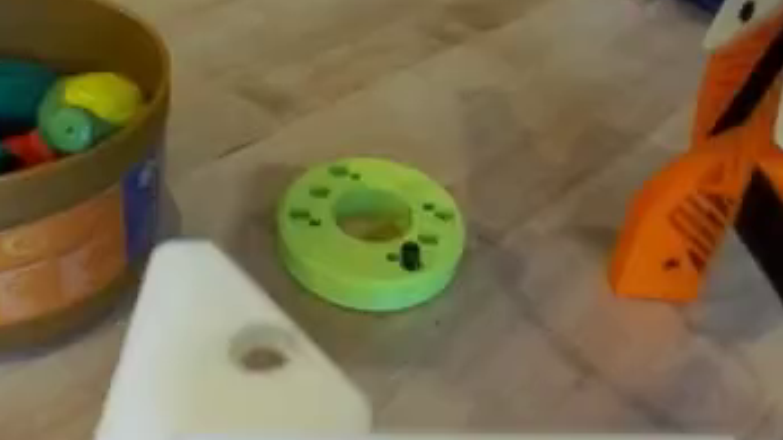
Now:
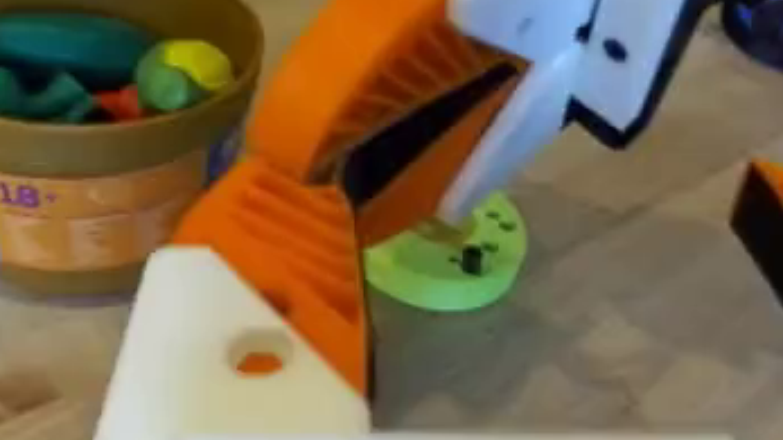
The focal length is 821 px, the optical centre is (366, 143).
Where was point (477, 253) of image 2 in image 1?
[414, 248]
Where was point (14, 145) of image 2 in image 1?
out of view
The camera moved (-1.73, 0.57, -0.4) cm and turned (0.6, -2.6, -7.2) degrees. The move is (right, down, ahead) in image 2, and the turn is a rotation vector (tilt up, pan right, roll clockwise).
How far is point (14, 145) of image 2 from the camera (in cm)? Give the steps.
Match in image 1: out of view, so can't triangulate
Depth ≈ 26.9 cm
